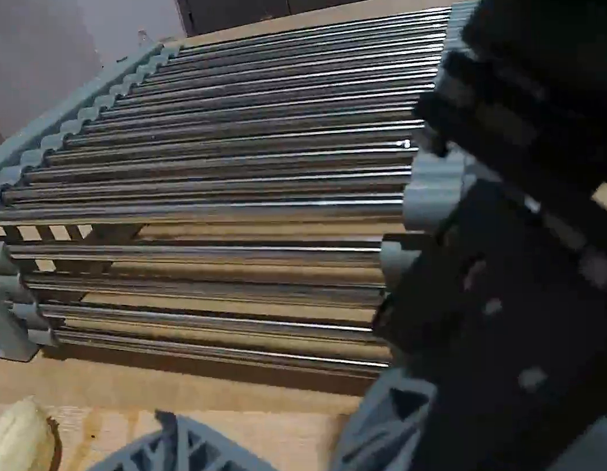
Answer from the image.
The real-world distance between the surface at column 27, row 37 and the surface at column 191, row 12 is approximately 235.3 centimeters.
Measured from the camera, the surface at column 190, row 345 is 22.4 centimeters away.
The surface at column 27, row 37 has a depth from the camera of 199.8 centimeters.
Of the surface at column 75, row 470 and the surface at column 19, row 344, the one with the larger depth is the surface at column 19, row 344.
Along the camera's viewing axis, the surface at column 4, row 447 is 16.3 centimeters out.
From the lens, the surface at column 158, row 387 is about 22.7 centimeters away.
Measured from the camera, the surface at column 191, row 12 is 416.0 centimeters away.
